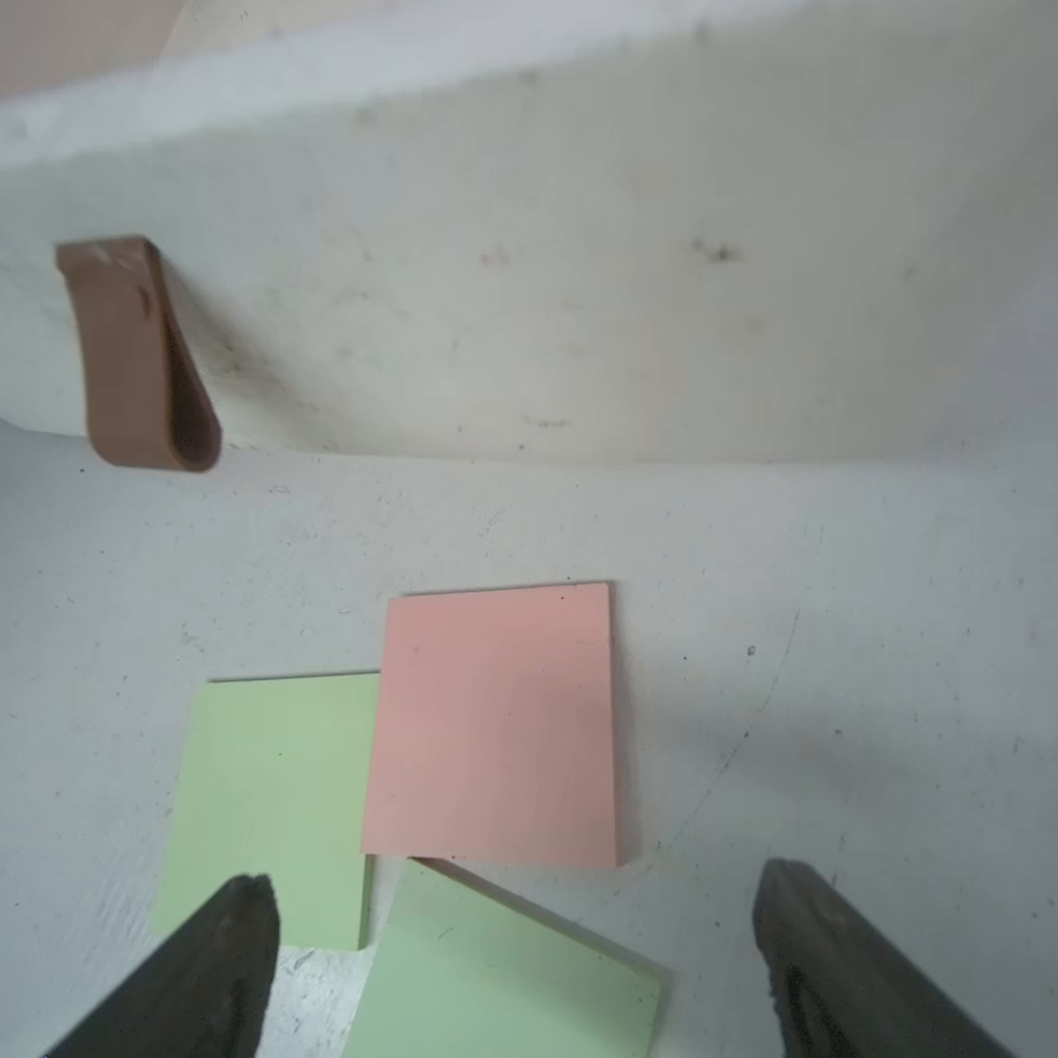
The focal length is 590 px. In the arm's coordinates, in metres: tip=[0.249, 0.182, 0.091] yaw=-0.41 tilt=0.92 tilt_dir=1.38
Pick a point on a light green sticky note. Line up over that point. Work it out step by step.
Light green sticky note: pixel (271, 784)
Spot straight below the gripper: (561, 871)
Offset right in the image ≈ -0.095 m
Offset up in the image ≈ 0.022 m
Image right, in the arm's axes = (cos(yaw), sin(yaw)) = (cos(-0.41), sin(-0.41)) = (0.917, -0.399)
Image up, in the arm's axes = (-sin(yaw), cos(yaw)) = (0.399, 0.917)
Move = offset right × image right + offset up × image up = -0.095 × (0.917, -0.399) + 0.022 × (0.399, 0.917) = (-0.078, 0.058) m
Goal = tip + move = (0.249, 0.182) + (-0.078, 0.058) = (0.171, 0.240) m
Distance to move = √((-0.078)² + 0.058²) = 0.097 m
Lined up to begin with (within 0.02 m)? 0.097 ≥ 0.02, so no
